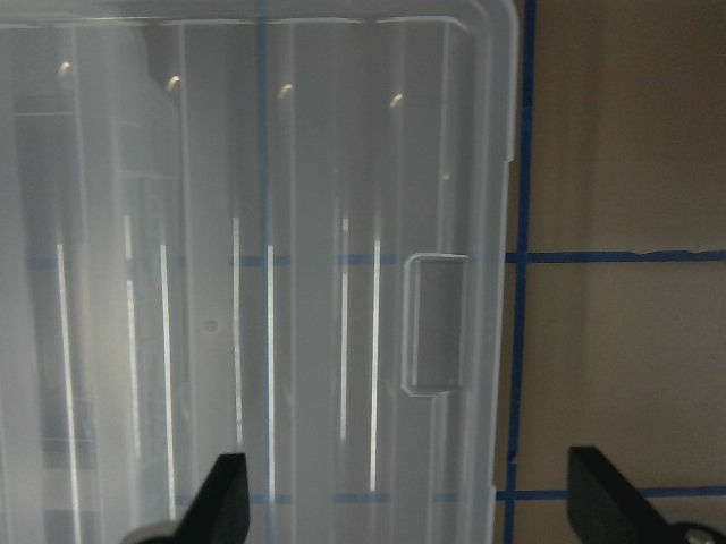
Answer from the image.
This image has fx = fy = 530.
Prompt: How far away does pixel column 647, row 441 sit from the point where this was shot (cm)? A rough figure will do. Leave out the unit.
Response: 51

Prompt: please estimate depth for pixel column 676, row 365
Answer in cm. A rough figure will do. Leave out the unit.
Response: 50

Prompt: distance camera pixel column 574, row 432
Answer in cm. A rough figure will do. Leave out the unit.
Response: 51

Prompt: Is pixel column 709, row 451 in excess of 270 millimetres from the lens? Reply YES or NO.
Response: YES.

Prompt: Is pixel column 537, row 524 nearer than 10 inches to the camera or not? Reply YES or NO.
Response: NO.

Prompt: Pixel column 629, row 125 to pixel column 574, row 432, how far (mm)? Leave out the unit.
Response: 293

